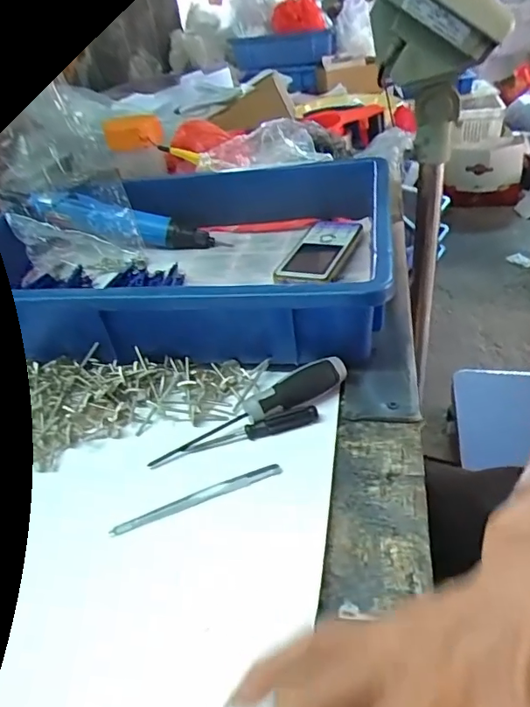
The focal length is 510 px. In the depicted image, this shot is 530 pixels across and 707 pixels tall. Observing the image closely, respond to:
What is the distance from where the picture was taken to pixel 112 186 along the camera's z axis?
1.948ft

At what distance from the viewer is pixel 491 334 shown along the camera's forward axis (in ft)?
5.245

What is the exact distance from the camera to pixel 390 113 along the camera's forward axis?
978 millimetres

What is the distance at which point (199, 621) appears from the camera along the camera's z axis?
381mm

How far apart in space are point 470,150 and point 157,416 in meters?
2.587

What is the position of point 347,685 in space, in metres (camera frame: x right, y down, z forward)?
(0.024, 0.097, 0.151)

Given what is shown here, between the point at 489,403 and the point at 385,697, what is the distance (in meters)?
1.236

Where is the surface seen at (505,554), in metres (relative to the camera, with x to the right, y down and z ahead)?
(0.086, 0.072, 0.185)

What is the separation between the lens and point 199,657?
0.372 meters

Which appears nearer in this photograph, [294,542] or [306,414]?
[306,414]

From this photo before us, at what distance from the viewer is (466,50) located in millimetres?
604

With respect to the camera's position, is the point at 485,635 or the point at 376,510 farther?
the point at 376,510

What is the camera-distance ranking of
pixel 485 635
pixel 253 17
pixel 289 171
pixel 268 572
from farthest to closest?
pixel 253 17, pixel 289 171, pixel 268 572, pixel 485 635

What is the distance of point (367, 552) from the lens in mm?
271

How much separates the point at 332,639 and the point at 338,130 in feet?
2.688

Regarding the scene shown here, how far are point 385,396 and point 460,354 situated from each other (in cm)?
123.6

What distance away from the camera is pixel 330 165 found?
57.5 centimetres

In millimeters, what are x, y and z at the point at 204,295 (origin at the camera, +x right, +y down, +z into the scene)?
(-43, -41, 363)

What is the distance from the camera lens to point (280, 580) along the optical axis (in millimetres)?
386

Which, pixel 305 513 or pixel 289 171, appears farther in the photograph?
pixel 289 171

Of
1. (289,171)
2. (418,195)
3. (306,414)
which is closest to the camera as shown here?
(306,414)

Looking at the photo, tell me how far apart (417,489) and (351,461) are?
0.142 ft

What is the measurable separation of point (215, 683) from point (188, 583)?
0.069 metres
